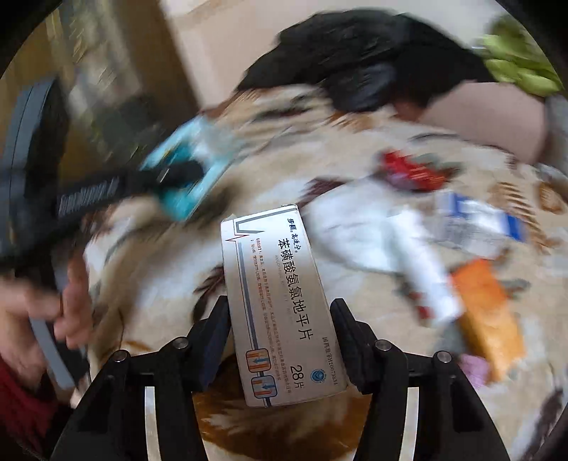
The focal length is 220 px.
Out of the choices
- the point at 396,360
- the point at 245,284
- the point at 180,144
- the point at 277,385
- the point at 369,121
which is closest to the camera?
the point at 396,360

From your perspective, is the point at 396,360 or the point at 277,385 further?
the point at 277,385

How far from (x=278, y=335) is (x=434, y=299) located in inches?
4.28

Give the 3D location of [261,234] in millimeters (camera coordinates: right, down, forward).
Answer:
(-11, -6, 125)

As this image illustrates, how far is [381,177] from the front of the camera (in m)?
0.24

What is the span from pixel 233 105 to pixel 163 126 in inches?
19.50

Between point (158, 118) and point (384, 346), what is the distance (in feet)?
3.53

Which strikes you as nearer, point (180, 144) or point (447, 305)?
point (447, 305)

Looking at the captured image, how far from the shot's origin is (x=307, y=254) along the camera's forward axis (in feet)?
0.39

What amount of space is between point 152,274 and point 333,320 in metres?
0.20

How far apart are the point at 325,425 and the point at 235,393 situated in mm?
65

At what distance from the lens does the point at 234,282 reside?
114 mm

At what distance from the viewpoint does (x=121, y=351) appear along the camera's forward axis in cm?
6.5

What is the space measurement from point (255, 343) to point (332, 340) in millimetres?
37

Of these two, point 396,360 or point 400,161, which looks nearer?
point 396,360

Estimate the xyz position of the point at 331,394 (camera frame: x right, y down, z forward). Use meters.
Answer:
(0.024, 0.070, 0.083)

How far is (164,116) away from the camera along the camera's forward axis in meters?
0.77

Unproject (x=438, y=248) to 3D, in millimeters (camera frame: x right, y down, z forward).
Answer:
(149, 3, 166)

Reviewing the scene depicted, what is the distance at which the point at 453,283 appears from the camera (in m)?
0.12

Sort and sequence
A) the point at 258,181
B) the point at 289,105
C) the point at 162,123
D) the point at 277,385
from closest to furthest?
the point at 277,385 < the point at 258,181 < the point at 289,105 < the point at 162,123

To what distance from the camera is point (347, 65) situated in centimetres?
33.9

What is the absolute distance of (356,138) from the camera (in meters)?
0.32

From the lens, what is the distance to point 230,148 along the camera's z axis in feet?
0.53
